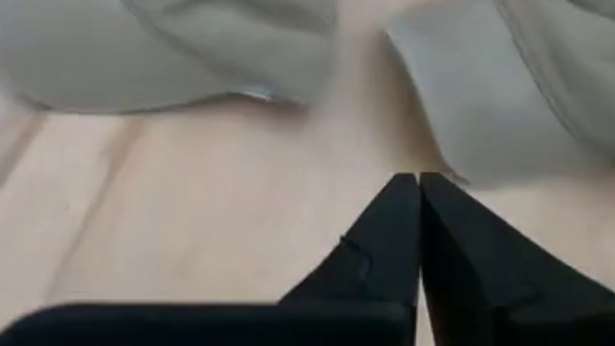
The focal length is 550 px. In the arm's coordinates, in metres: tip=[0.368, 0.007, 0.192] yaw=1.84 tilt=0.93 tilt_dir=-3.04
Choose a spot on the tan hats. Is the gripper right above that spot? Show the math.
Tan hats: at (559, 84)
Spot straight below the gripper: (302, 337)
Error right in the image ~ 0.132 m
Error up in the image ~ 0.133 m
Image right, in the arm's axes = (cos(yaw), sin(yaw)) = (cos(1.84), sin(1.84)) = (-0.266, 0.964)
Image up, in the arm's axes = (-sin(yaw), cos(yaw)) = (-0.964, -0.266)
Move = error right * image right + error up * image up = 0.132 * (-0.266, 0.964) + 0.133 * (-0.964, -0.266) = (-0.163, 0.092) m
Goal = tip + move = (0.368, 0.007) + (-0.163, 0.092) = (0.205, 0.099) m
Length of the move = sqrt((-0.163)**2 + 0.092**2) = 0.187 m
Lined up (within 0.02 m)? 0.187 >= 0.02, so no
